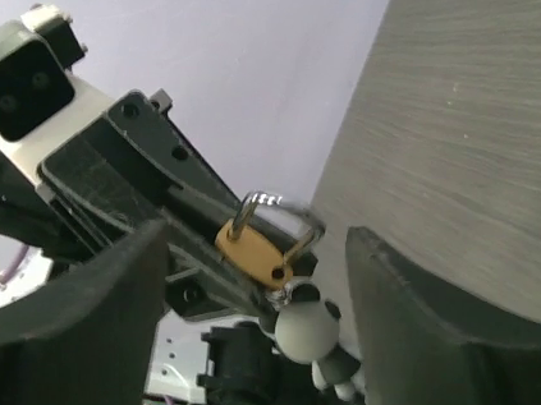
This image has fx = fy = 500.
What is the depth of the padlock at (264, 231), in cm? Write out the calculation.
Physical size ≈ 3.0 cm
Opposite edges: (238, 211), (298, 257)
Apparent size = √((298 - 238)² + (257 - 211)²) = 76 px
Depth = focal length · physical size / apparent size = 500 · 3.0 / 76 = 19.7 cm
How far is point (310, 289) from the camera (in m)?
0.189
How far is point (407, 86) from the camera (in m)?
0.617
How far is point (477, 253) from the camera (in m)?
0.425
